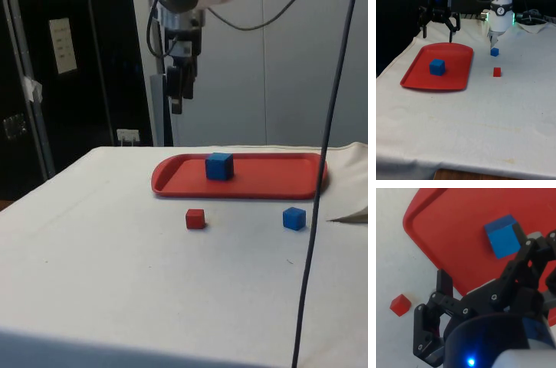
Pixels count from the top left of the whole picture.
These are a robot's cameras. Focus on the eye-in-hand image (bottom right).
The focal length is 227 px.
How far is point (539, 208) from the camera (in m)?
0.396
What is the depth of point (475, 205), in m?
0.393
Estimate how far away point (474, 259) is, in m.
0.444
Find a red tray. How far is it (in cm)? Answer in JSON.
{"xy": [450, 237], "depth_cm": 42.1}
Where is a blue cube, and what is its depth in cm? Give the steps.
Position in the image: (503, 236)
Opposite edges: (498, 218), (511, 254)
Size in the image = sqrt((511 - 498)^2 + (254 - 218)^2) = 38 px
True size ≈ 6.7 cm
Depth = focal length * true size / size in the image = 227 * 6.7 / 38 = 40.0 cm
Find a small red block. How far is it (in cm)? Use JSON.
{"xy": [400, 304], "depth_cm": 46.5}
